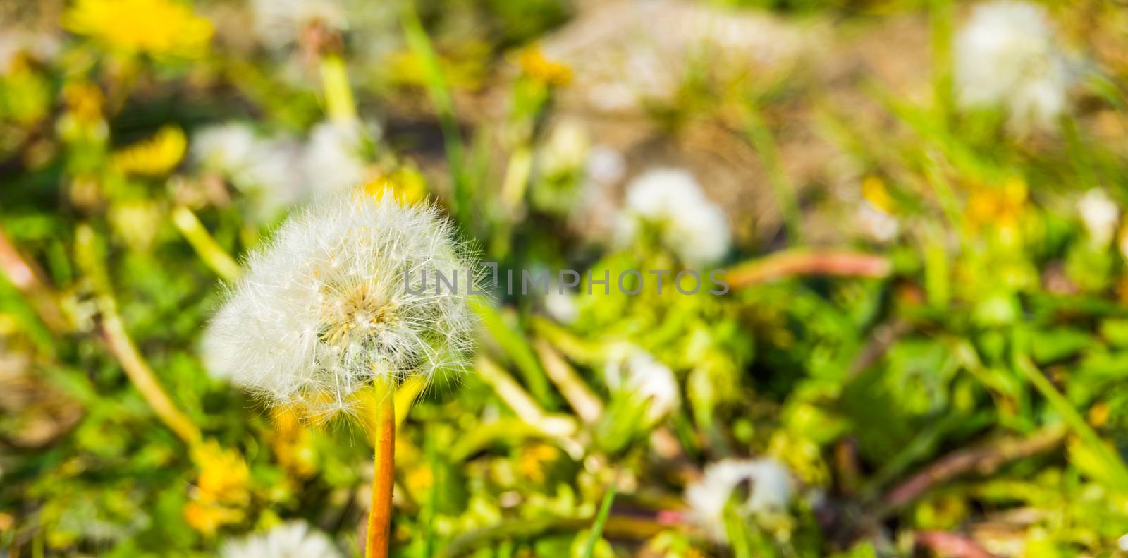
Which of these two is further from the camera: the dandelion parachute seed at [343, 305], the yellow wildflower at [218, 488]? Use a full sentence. When the dandelion parachute seed at [343, 305] and the yellow wildflower at [218, 488] are compared by camera distance, the farther is the yellow wildflower.
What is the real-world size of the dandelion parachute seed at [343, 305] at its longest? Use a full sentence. The overall length of the dandelion parachute seed at [343, 305] works out to 4.2 cm.
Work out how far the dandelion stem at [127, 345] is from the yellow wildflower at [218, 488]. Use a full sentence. Taking depth into account, the dandelion stem at [127, 345] and the yellow wildflower at [218, 488] are 5.1 cm apart.
